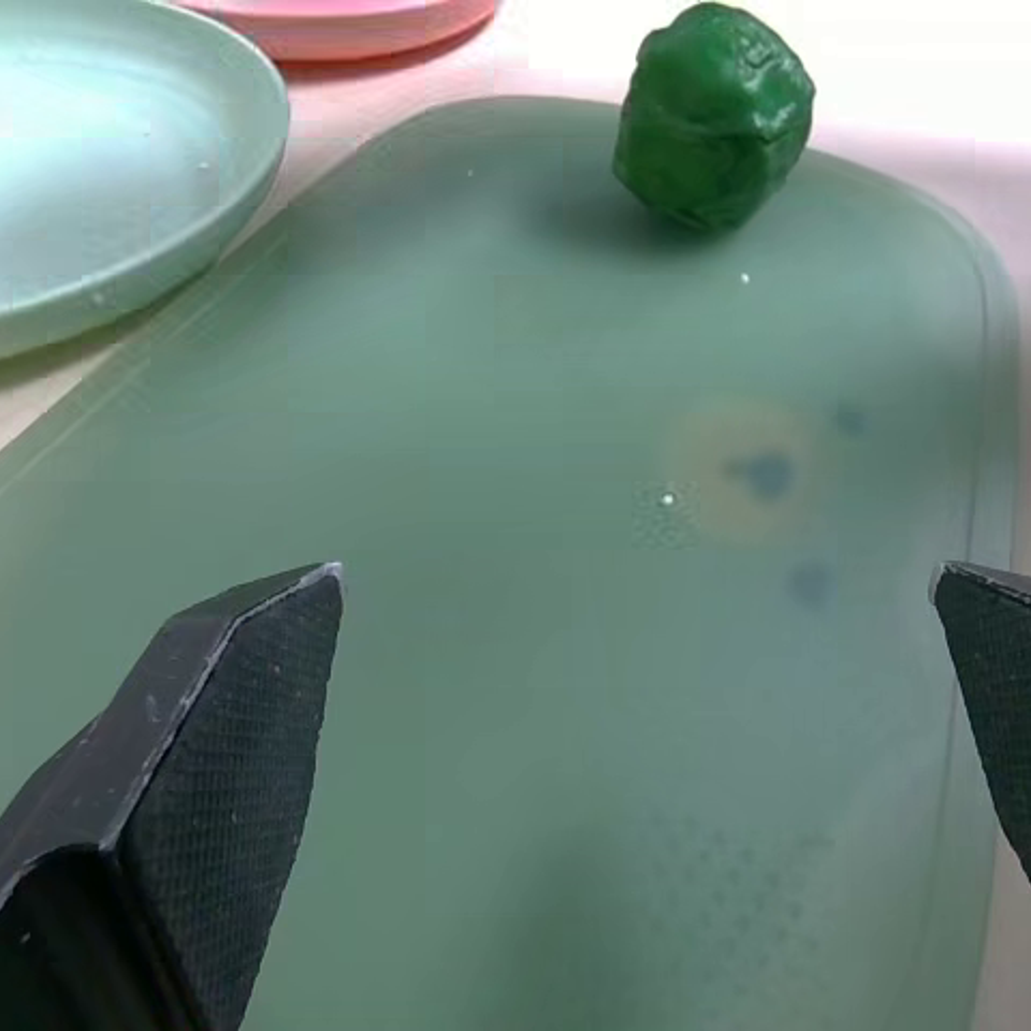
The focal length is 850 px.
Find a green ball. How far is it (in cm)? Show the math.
Pixel: (716, 110)
Edges: (627, 94), (805, 144)
Size in pixels = √((805 - 627)² + (144 - 94)²) = 185 px
Real size ≈ 5.1 cm
Depth = focal length × real size / size in pixels = 850 × 5.1 / 185 = 23.4 cm
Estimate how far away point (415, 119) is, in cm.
29.6
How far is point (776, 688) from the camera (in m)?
0.16
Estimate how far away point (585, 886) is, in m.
0.14
